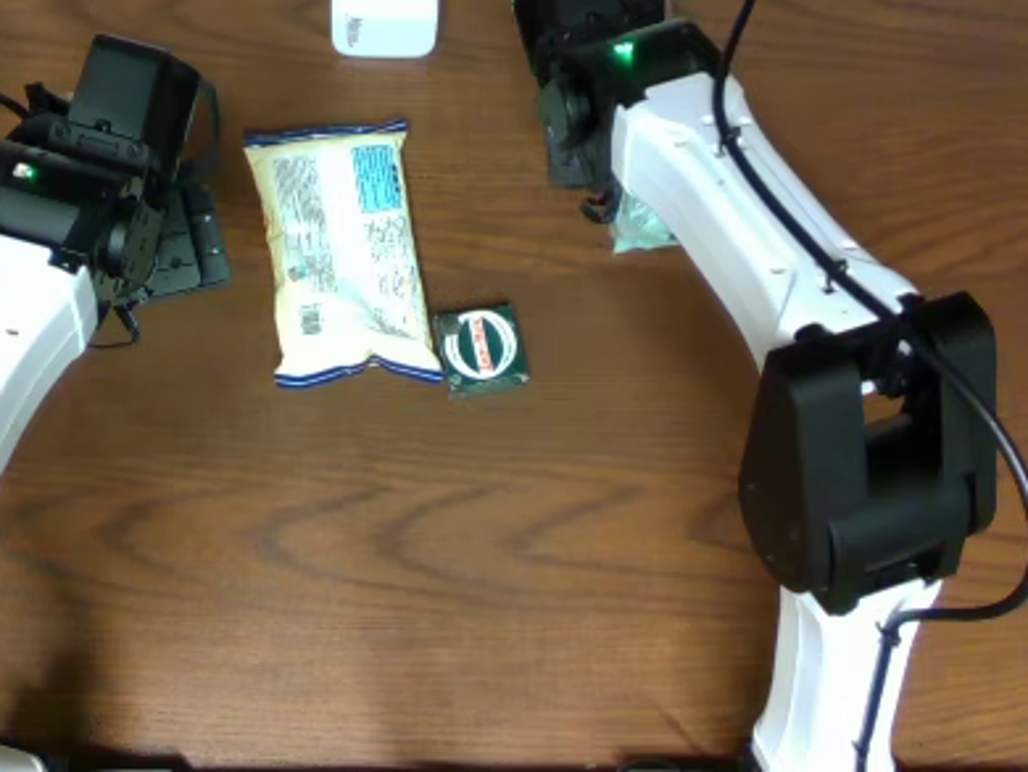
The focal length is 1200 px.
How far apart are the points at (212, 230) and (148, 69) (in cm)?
16.4
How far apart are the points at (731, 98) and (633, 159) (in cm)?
5.6
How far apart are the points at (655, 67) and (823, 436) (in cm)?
23.0
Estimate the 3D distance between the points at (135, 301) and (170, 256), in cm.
3.3
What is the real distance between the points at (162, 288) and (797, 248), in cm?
35.6
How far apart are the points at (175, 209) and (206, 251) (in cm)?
3.6
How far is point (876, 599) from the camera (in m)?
0.550
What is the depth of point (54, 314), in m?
0.502
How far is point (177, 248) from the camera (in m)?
0.713
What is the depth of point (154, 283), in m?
0.711
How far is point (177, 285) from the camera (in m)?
0.713
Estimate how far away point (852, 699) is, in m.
0.600
